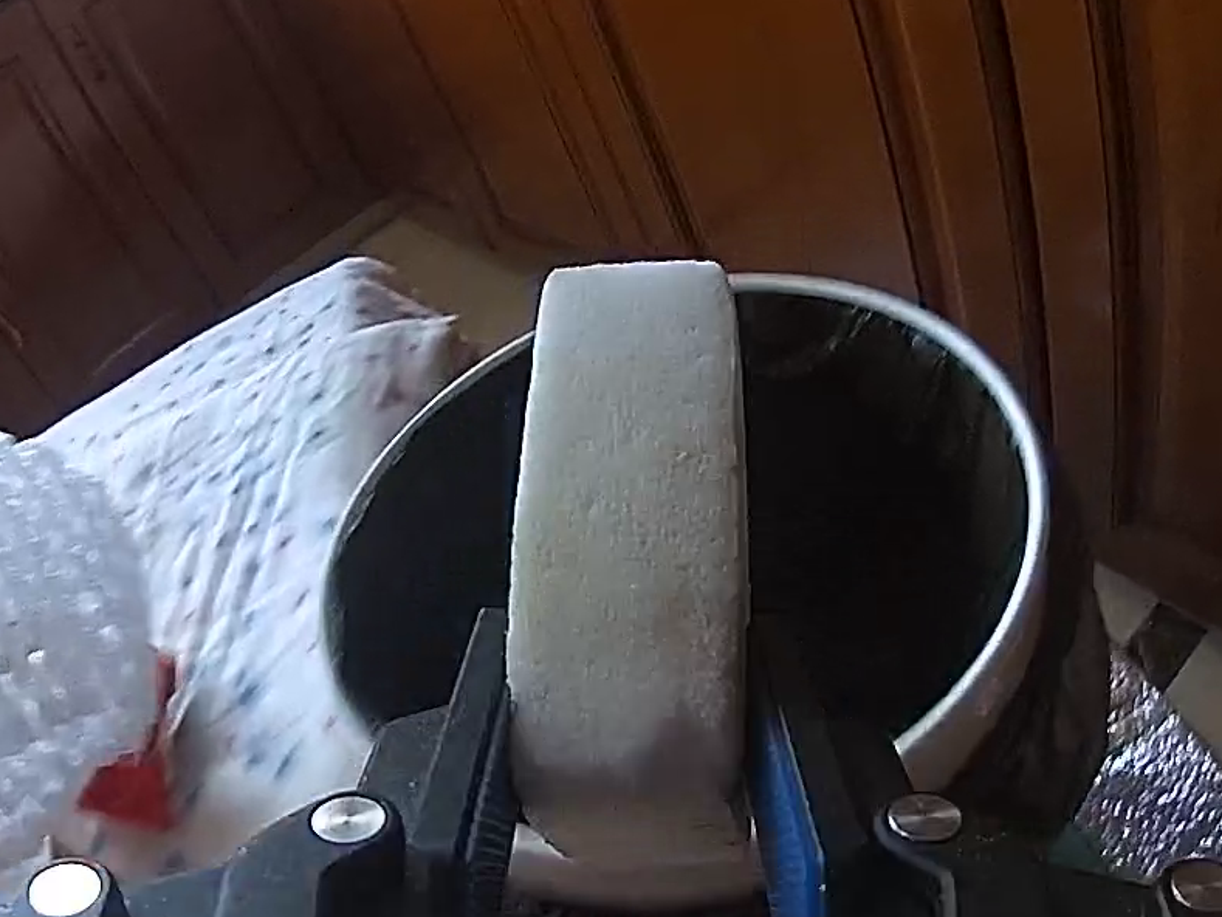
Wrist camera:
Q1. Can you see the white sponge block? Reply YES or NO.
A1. YES

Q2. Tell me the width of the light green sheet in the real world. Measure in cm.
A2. no light green sheet in this image

